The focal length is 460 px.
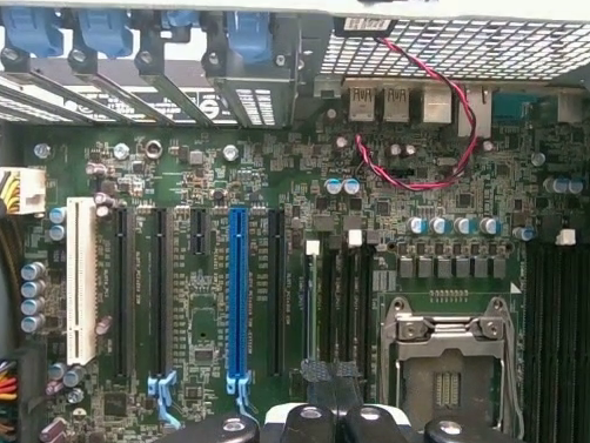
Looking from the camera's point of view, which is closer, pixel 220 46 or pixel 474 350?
pixel 220 46

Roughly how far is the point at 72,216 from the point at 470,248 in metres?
0.214

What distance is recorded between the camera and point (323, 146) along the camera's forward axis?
0.253 meters

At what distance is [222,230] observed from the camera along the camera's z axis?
255 millimetres

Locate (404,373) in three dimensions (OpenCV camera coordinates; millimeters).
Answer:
(61, 84, 258)

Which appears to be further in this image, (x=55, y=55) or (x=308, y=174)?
(x=308, y=174)

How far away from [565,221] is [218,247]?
196 mm

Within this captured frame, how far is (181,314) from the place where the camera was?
0.843 feet

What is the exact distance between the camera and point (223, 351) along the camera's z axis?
0.848 feet

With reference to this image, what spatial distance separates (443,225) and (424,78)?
0.261 feet

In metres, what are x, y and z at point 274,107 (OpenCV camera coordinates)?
(-0.008, -0.047, 0.191)

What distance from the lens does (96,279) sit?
0.253m

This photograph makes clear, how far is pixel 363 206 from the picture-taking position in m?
0.256

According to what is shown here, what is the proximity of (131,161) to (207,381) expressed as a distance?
5.02 inches

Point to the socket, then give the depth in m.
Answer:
(444, 358), 0.258 m

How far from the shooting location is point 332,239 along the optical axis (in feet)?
0.775

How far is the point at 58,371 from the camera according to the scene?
249mm
